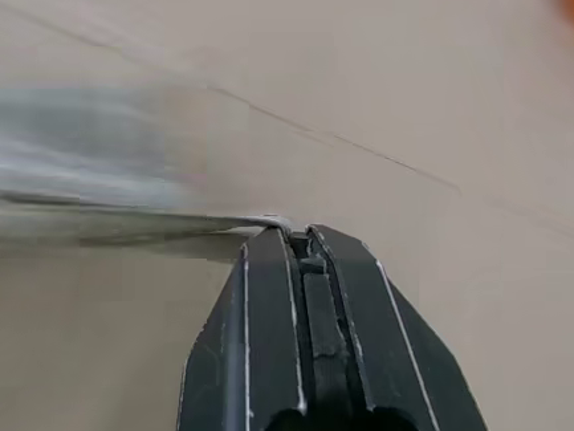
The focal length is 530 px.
Work out how far the spot at pixel (349,401) is from the camera's viewpoint. [meters]
Answer: 0.061 m
Depth to the spot at pixel (318,358), please. [meters]
Answer: 0.063 m
Estimate how far from the lens the spot at pixel (224,307) is. [meters]
Answer: 0.069 m
Can you tell how far the spot at pixel (341,291) is from the camera (meters)?
Answer: 0.071 m
what depth is the spot at pixel (418,334) at
[meters]
Answer: 0.067 m
how far is the spot at pixel (347,334) from the spot at pixel (399,317) in real life
[meters]
Answer: 0.008 m
Depth estimate for the spot at pixel (347,334), please. [meters]
Answer: 0.065 m
I'm wondering how far the spot at pixel (418,334) is from the spot at pixel (224,307). [meters]
Answer: 0.025 m
